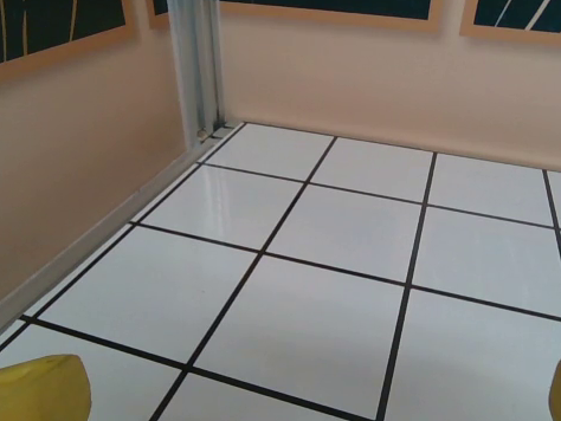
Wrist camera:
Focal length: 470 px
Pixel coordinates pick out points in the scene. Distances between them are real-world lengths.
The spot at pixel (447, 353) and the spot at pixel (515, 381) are 4 centimetres apart.
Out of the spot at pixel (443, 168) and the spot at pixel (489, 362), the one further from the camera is the spot at pixel (443, 168).
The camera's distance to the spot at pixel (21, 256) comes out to 34 centimetres.
